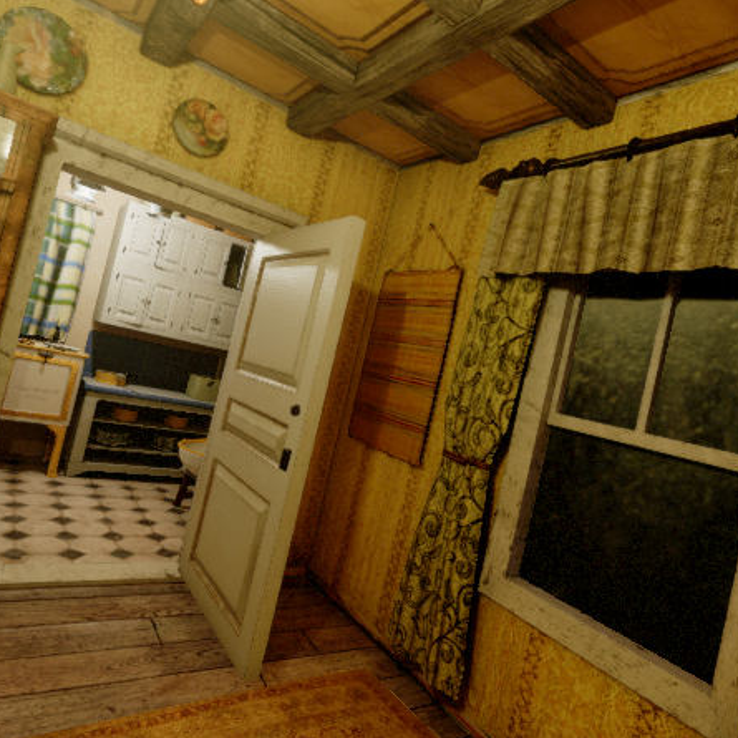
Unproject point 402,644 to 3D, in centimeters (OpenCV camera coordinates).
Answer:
(17, 135, 264)

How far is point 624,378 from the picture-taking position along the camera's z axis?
86.4 inches

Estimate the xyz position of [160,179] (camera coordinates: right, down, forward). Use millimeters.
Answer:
(-1116, -1015, 2836)

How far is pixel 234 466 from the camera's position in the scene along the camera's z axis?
287cm

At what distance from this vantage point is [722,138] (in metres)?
1.80

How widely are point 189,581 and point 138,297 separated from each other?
2.79 metres

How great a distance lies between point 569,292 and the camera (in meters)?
2.39

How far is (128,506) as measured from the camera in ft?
13.9

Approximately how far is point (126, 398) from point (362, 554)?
277cm

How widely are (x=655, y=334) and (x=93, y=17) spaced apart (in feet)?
9.92

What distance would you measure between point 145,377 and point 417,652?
400 centimetres

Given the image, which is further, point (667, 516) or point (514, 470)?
point (514, 470)

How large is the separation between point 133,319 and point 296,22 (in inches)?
128

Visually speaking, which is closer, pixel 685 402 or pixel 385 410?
pixel 685 402

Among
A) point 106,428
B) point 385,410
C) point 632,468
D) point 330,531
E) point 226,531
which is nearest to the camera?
point 632,468

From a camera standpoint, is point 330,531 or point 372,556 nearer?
point 372,556

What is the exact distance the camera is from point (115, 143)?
2663 millimetres

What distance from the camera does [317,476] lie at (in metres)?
3.65

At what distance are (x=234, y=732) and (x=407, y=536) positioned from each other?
123cm

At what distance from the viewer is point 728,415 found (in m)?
1.86

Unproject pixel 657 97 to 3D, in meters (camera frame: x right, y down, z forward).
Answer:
(1.22, -1.15, 2.21)

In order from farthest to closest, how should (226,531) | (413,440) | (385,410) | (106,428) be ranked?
(106,428)
(385,410)
(413,440)
(226,531)

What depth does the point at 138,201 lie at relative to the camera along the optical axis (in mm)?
5203
